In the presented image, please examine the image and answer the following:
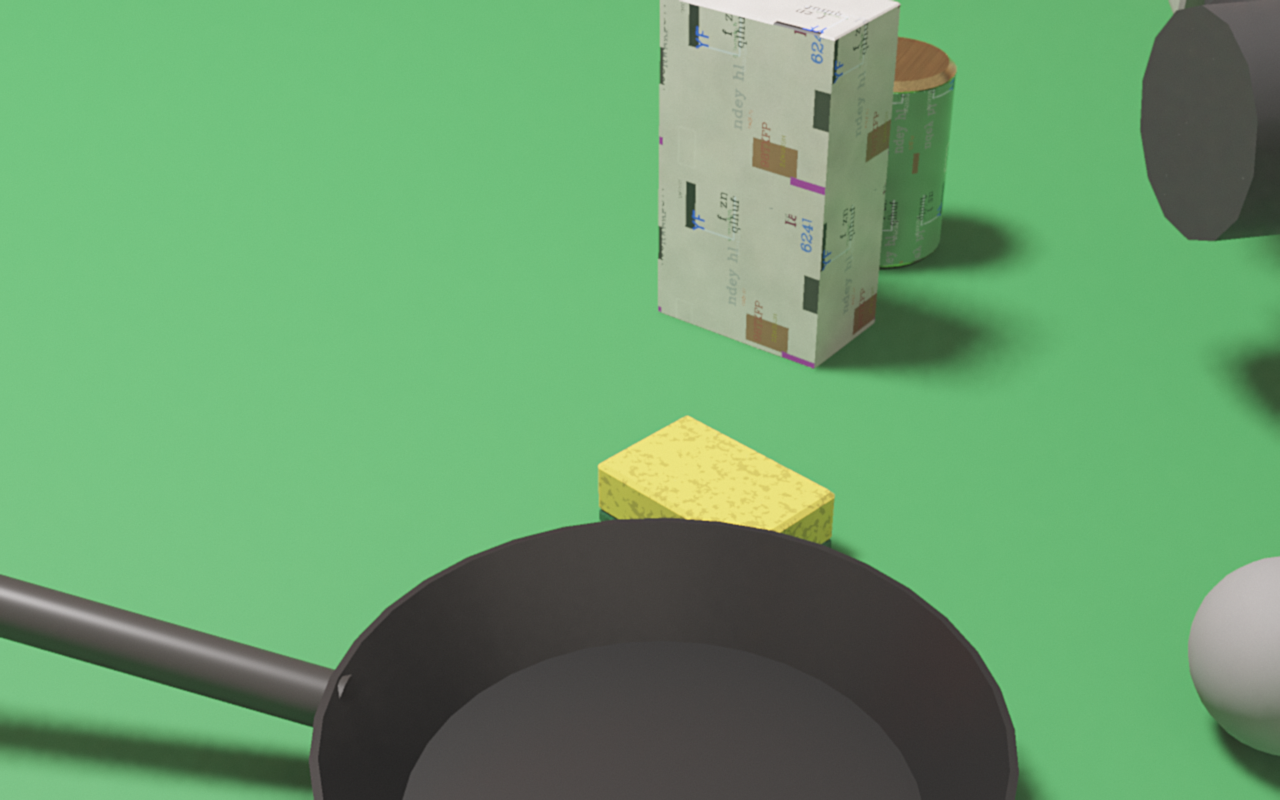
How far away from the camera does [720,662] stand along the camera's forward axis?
2.324 feet

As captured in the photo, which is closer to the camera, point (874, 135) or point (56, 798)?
point (56, 798)

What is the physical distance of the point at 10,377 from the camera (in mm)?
896

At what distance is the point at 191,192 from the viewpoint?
107.4 centimetres

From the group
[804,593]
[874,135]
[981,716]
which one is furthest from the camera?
[874,135]

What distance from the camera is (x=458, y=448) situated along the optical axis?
0.843 m

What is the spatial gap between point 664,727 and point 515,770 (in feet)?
0.194

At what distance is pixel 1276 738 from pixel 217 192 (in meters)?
0.689

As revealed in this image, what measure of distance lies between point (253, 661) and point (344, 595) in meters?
0.113

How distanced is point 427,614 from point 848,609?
16.1cm

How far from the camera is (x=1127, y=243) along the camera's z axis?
1020mm

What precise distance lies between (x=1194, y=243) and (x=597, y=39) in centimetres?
46.6

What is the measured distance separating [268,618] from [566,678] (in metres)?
0.130

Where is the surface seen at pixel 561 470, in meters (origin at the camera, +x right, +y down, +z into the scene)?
(-0.036, 0.032, 0.828)

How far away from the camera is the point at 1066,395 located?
88.3 centimetres

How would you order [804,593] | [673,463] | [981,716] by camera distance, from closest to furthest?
[981,716], [804,593], [673,463]

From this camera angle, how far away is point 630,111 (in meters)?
1.178

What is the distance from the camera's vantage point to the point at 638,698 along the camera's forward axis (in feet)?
2.266

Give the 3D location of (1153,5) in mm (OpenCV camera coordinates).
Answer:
(383, -294, 1347)

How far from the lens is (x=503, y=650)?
70.1cm

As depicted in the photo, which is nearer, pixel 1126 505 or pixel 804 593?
pixel 804 593

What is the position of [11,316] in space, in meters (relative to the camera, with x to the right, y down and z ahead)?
(-0.330, -0.044, 0.948)

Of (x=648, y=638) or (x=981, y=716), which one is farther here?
(x=648, y=638)
